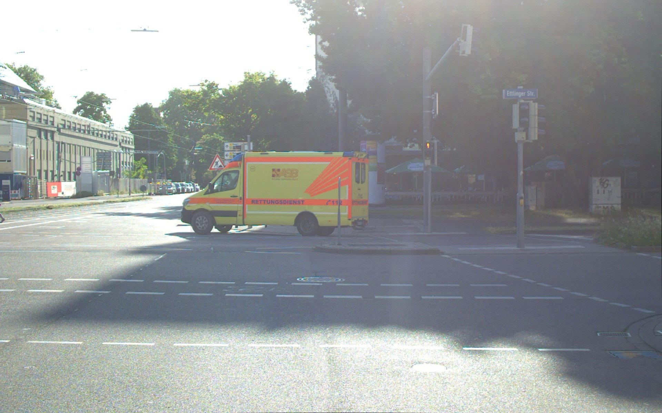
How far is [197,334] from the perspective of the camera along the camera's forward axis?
486 inches

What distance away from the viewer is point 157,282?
18.3 m

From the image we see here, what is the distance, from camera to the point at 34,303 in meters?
15.0

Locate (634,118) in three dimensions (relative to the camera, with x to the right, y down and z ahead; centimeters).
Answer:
(1126, -306, 4350)

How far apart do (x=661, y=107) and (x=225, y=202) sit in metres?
16.5

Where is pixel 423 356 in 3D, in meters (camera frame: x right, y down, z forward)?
(0.89, 1.43, 11.01)

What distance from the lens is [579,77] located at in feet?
140

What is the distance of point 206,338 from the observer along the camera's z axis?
1209cm

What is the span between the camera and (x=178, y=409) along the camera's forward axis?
8.25 meters

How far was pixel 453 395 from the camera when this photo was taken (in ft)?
29.4

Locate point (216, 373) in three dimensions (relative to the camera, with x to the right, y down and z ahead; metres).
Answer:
(-0.92, 1.40, 9.70)

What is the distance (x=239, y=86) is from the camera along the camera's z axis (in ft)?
252

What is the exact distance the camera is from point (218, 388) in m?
9.11

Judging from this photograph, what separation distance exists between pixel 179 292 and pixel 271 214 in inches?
855

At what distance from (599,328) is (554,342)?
146 cm

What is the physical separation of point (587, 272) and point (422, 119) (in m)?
25.7

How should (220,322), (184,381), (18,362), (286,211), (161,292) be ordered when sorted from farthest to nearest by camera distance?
(286,211)
(161,292)
(220,322)
(18,362)
(184,381)

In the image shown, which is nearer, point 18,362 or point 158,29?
point 18,362

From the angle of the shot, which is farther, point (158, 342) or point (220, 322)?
point (220, 322)

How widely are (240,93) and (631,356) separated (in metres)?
65.8

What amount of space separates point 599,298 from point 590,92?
2922 centimetres

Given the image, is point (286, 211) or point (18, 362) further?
point (286, 211)

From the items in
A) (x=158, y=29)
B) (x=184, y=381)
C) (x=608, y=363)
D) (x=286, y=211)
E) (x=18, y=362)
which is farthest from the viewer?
(x=158, y=29)
